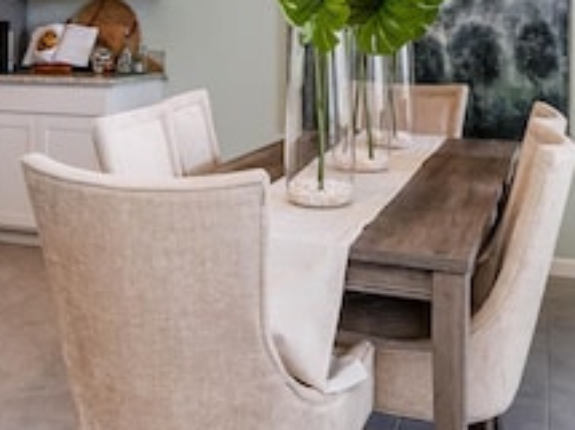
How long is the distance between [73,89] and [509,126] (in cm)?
230

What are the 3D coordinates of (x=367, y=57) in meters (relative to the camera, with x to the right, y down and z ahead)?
(0.21, -0.43, 2.41)

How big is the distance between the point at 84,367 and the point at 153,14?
12.8 feet

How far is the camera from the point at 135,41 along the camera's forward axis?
5184 mm

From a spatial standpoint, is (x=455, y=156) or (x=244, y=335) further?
(x=455, y=156)

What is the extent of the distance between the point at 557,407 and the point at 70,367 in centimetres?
191

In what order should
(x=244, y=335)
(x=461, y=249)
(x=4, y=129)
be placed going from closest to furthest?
(x=244, y=335) → (x=461, y=249) → (x=4, y=129)

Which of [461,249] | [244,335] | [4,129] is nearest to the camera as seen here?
[244,335]

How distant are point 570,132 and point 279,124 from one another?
5.01 ft

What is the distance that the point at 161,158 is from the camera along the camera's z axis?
248 cm

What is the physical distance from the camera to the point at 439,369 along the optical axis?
172cm

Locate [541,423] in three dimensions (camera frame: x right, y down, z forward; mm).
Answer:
(772, 632, 2859)

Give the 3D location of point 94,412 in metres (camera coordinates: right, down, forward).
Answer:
(-0.34, 0.34, 1.57)

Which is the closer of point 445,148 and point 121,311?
point 121,311

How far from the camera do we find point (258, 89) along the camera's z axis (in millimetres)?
5012

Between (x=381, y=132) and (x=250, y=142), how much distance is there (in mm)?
2380

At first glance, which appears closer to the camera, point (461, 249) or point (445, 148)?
point (461, 249)

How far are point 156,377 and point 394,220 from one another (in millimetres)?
709

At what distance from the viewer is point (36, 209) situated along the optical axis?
1.44 meters

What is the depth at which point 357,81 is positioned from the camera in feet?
8.07

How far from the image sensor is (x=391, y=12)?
6.91ft

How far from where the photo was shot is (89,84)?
474 centimetres

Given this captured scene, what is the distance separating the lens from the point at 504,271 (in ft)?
6.20
